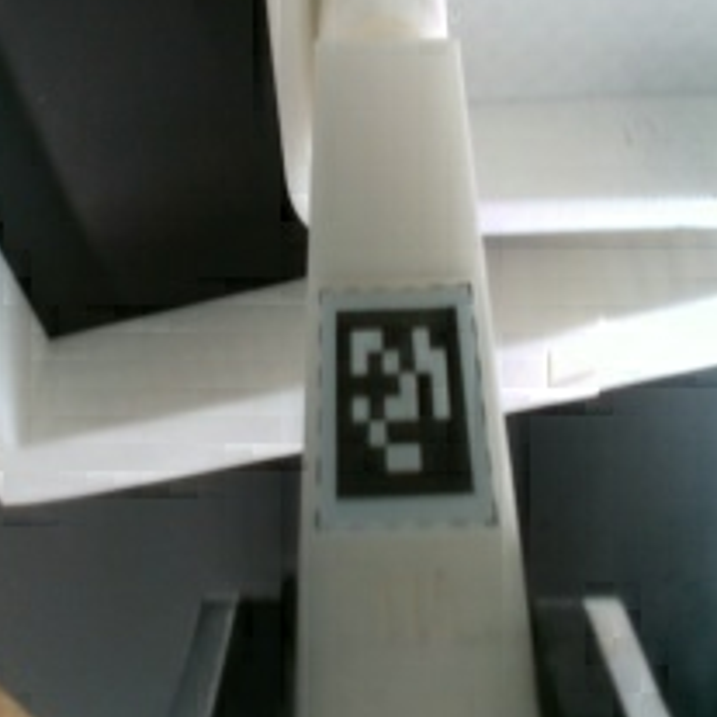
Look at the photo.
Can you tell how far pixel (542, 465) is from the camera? I'd estimate 25.1 cm.
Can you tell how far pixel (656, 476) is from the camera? I'd estimate 25.3 cm.
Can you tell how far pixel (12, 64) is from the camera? I'd estimate 16.7 cm.
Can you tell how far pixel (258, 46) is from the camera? I'd estimate 16.1 cm.
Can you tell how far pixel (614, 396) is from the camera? I'd estimate 22.9 cm.
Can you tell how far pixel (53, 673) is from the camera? I'd estimate 37.2 cm.
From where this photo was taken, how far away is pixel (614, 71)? About 15.9 cm.
